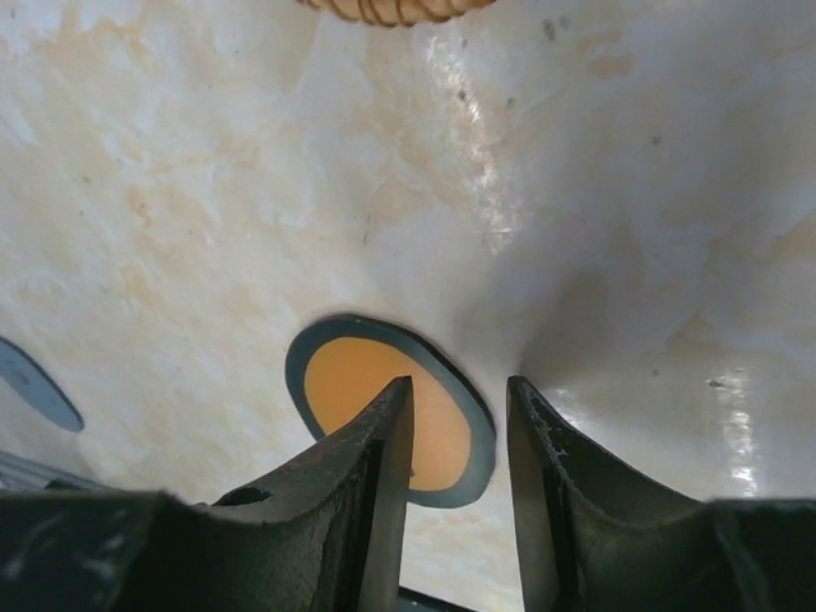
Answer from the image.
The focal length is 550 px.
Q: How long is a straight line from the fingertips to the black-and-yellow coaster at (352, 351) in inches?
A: 1.7
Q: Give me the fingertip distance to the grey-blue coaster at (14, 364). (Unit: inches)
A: 14.5
